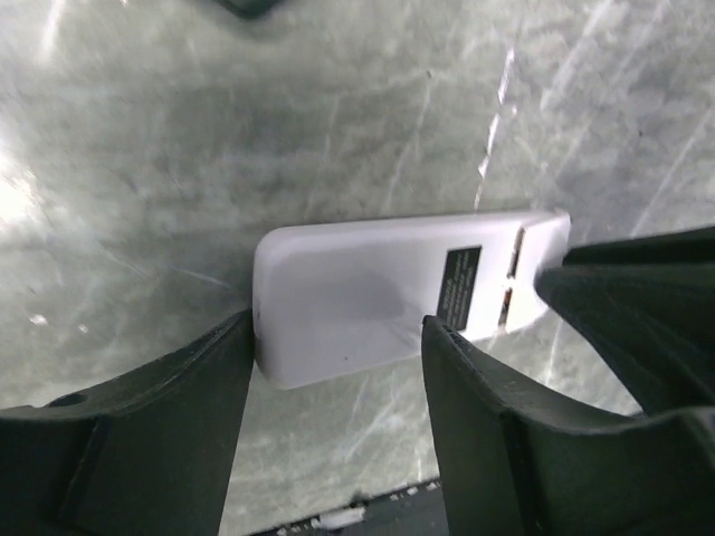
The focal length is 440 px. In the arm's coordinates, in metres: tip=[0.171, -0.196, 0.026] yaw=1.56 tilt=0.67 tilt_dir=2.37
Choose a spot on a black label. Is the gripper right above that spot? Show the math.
Black label: at (463, 261)
Where the gripper would land: (338, 322)
Offset right in the image ≈ 0.048 m
Offset up in the image ≈ 0.015 m
Image right, in the arm's axes = (cos(yaw), sin(yaw)) = (cos(1.56), sin(1.56)) = (0.011, 1.000)
Image up, in the arm's axes = (-sin(yaw), cos(yaw)) = (-1.000, 0.011)
Move = offset right · image right + offset up · image up = 0.048 · (0.011, 1.000) + 0.015 · (-1.000, 0.011) = (-0.014, 0.048) m
New position = tip + move = (0.171, -0.196) + (-0.014, 0.048) = (0.157, -0.148) m
Length of the move = √((-0.014)² + 0.048²) = 0.050 m
Lined up (within 0.02 m)? 0.050 ≥ 0.02, so no
